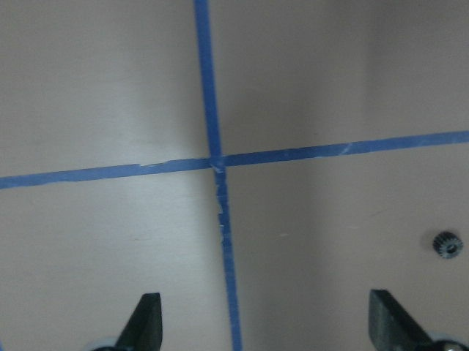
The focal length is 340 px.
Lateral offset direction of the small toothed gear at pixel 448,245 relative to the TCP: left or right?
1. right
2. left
1
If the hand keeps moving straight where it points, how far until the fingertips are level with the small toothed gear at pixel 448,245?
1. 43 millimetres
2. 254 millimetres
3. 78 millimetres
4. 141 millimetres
4
